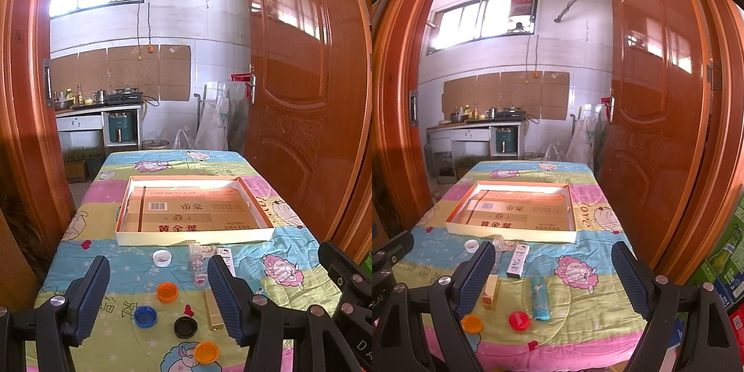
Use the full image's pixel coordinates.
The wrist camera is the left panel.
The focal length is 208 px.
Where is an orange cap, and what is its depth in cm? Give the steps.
Position in the image: (167, 292)
Edges: (155, 292), (178, 292)
Size in pixels = 178 - 155 = 23 px
Physical size ~ 3.2 cm
Depth = focal length * physical size / size in pixels = 208 * 3.2 / 23 = 28.9 cm
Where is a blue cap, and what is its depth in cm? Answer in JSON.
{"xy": [145, 316], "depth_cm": 25.1}
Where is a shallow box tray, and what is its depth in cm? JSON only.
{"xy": [195, 238], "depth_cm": 36.2}
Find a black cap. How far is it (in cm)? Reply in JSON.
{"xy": [186, 327], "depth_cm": 23.5}
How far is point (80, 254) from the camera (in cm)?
35.0
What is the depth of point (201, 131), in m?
1.739
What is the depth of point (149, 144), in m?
2.131
